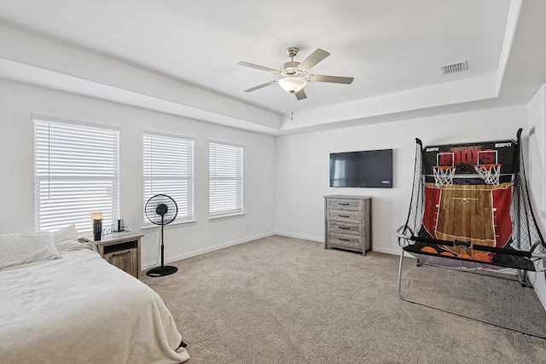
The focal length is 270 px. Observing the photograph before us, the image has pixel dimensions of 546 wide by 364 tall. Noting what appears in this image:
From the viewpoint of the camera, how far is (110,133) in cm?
363

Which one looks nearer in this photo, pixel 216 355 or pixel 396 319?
pixel 216 355

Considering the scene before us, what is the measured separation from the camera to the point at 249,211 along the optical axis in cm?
571

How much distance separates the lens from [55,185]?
316 centimetres

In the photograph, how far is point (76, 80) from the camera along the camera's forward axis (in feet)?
9.29

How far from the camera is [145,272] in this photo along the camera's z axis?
3754mm

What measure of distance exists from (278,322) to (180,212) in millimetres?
2678

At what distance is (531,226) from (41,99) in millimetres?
6045

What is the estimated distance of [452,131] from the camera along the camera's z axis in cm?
412

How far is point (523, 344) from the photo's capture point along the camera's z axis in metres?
2.12

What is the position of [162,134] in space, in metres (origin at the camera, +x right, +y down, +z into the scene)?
(-1.71, -0.74, 4.17)

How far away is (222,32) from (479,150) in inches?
147

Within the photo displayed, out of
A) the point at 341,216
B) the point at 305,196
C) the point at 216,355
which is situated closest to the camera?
the point at 216,355

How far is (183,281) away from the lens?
340 centimetres

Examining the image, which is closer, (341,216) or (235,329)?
(235,329)

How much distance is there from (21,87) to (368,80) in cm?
404

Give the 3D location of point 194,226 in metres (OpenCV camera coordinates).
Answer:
(-1.35, 0.76, 4.61)

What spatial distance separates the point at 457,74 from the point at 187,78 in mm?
3411

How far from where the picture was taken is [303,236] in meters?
5.84

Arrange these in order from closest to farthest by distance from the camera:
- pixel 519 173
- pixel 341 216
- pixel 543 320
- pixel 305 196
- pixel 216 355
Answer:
pixel 216 355
pixel 543 320
pixel 519 173
pixel 341 216
pixel 305 196

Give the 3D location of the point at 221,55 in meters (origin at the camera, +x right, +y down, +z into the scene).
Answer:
(-0.55, -1.35, 2.89)

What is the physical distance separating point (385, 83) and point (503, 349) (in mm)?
3106
